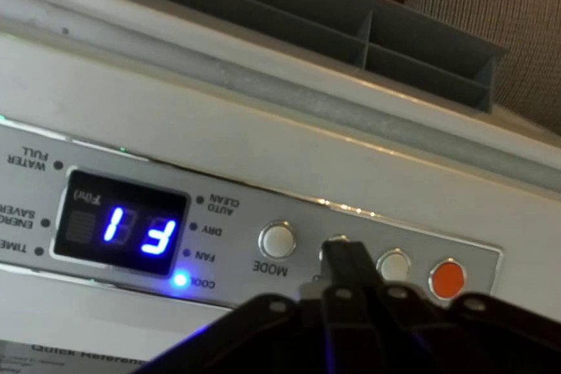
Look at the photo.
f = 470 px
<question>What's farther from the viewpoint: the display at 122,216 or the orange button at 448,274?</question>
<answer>orange button</answer>
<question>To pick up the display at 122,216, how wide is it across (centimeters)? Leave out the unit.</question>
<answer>4.2</answer>
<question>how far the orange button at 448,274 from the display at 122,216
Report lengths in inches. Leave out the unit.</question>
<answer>5.4</answer>
